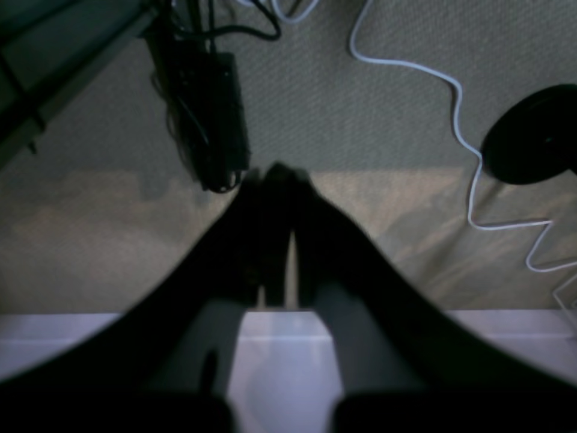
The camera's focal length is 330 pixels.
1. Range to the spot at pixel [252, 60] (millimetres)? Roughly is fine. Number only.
524
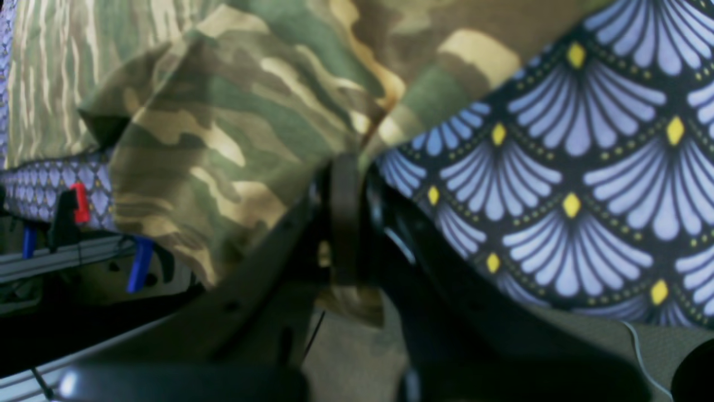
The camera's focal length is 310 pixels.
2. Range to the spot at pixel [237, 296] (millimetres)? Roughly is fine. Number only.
61
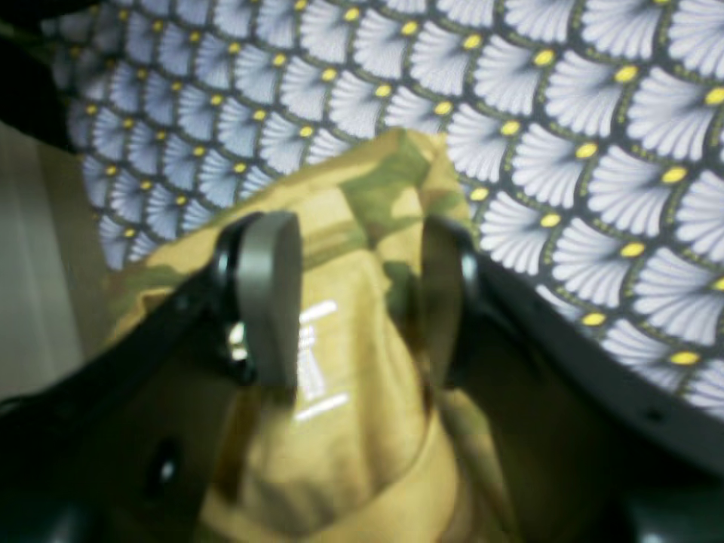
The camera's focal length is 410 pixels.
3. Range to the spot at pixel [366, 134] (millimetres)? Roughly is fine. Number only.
179
